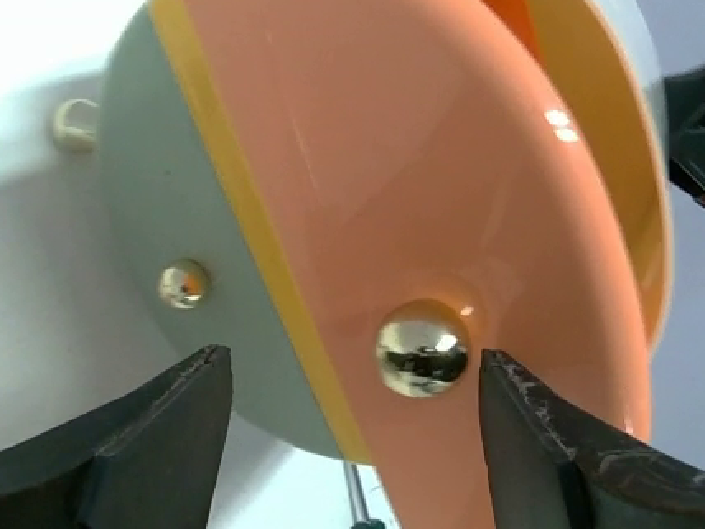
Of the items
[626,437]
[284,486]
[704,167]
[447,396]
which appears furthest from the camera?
[284,486]

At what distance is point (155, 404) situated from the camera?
0.348 ft

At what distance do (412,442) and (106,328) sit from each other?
0.197 m

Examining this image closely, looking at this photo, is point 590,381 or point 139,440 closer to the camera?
point 139,440

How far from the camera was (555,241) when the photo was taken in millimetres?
131

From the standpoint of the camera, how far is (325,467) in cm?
44.8

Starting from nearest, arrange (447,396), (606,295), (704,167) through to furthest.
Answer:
(606,295), (447,396), (704,167)

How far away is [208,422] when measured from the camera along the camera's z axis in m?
0.130

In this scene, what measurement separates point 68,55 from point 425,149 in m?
0.254

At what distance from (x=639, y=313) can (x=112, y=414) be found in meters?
0.107

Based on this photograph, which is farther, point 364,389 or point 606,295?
point 364,389

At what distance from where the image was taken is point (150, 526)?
3.87 inches

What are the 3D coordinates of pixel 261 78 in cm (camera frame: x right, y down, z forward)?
(-2.1, -4.3, 15.4)

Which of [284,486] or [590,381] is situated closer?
[590,381]

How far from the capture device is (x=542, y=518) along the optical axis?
88mm

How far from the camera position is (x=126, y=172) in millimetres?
288

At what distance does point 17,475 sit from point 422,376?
93 mm

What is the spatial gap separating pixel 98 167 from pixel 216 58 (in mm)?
163

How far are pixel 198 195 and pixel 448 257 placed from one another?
15.5 centimetres

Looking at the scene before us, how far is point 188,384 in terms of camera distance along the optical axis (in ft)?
0.385

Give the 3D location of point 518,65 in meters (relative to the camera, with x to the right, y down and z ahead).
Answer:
(0.032, -0.038, 0.125)

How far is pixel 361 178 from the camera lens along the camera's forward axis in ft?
0.499

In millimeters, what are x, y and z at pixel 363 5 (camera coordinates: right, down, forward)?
(2, -53, 134)
